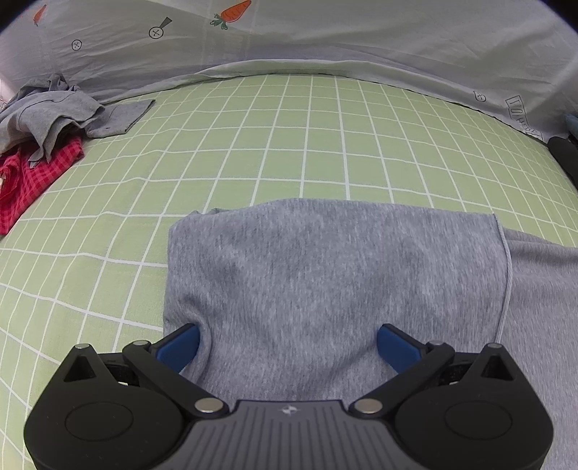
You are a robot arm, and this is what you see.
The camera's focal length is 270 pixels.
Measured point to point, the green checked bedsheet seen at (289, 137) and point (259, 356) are 8.6 inches apart.
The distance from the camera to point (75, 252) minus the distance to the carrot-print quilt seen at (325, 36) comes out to -5.1 inches.
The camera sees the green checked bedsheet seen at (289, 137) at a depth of 10.2 inches.
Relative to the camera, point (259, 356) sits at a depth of 5.4 inches.
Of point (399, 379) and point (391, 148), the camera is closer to point (399, 379).
